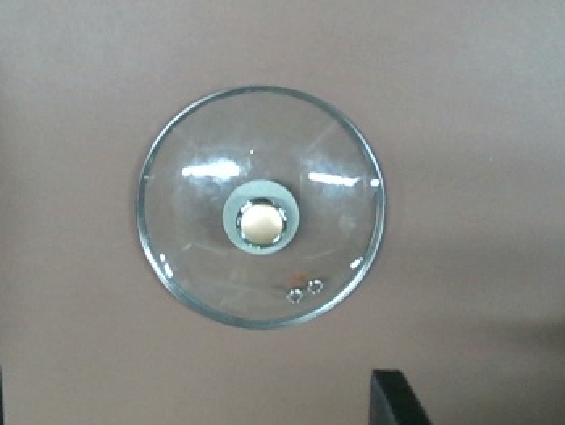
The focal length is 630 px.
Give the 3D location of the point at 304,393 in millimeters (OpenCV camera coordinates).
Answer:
(20, 182, 654)

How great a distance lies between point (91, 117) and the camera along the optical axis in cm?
58.6

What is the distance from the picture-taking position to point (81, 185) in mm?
599

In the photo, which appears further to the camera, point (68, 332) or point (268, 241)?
point (68, 332)

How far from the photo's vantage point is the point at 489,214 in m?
0.629

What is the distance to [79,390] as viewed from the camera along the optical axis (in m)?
0.641

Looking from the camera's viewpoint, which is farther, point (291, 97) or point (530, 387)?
point (530, 387)

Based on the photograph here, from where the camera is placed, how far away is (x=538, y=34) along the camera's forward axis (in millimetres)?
597

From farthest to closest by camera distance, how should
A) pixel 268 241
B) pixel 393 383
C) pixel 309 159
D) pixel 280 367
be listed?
pixel 280 367
pixel 309 159
pixel 268 241
pixel 393 383

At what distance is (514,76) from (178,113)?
0.320 metres

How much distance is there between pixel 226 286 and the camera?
0.625m

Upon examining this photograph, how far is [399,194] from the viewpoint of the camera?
61.9cm

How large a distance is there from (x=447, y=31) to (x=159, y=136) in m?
0.290

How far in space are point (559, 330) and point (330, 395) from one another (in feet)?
0.776

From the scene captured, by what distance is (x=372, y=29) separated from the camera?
58.6 centimetres

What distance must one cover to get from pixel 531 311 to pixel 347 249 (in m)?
0.194

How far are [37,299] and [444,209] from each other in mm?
414

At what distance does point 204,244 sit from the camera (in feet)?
2.019

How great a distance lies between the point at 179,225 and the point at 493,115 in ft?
1.044

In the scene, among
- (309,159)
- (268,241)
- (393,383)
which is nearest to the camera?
(393,383)

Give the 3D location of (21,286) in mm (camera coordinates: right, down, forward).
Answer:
(-263, 75, 616)

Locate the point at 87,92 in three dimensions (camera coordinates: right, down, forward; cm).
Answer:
(-18.7, -11.5, 58.1)

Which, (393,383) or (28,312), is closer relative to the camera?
(393,383)
